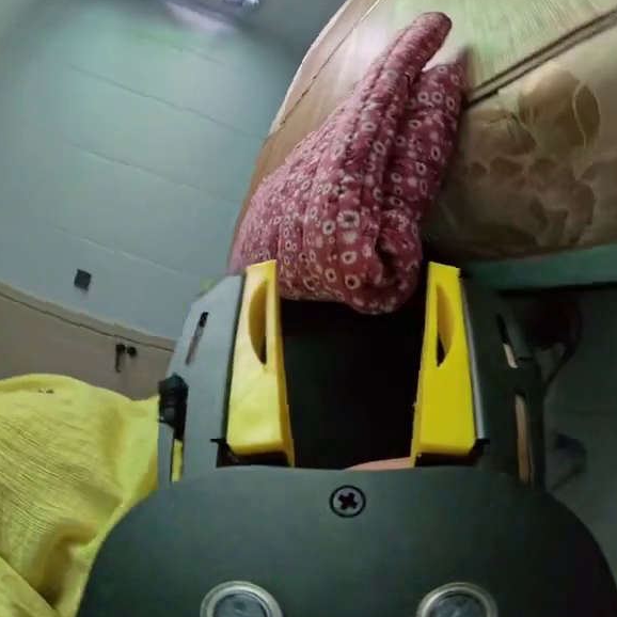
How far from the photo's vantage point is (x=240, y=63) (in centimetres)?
178.4

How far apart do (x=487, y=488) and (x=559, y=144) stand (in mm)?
212

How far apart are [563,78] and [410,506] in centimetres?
24.7

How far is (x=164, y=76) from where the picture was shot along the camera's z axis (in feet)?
5.154

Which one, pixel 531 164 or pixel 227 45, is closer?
pixel 531 164

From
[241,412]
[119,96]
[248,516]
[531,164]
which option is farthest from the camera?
[119,96]

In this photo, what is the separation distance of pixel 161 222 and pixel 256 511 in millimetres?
1924

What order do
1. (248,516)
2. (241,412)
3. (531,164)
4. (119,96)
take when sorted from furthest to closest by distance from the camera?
(119,96), (531,164), (241,412), (248,516)

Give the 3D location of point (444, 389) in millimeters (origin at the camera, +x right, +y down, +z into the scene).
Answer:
(34, 21, 69)

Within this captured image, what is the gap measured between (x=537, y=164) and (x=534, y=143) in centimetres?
1.6

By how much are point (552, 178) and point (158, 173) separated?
199.7 cm

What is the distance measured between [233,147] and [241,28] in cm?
119.0

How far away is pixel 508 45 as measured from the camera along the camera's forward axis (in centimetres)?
15.3

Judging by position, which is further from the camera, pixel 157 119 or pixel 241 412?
pixel 157 119

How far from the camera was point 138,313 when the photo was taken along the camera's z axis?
5.400ft

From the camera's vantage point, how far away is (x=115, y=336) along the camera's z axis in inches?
62.89

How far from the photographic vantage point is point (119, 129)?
4.902 ft

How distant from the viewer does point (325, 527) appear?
0.045 meters

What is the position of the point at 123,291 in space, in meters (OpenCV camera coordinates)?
(-1.099, -0.074, 1.601)

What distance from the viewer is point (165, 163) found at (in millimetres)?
1646

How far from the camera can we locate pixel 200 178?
1.745 meters

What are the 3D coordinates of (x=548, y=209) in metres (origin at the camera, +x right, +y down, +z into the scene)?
(0.173, -0.070, 0.163)
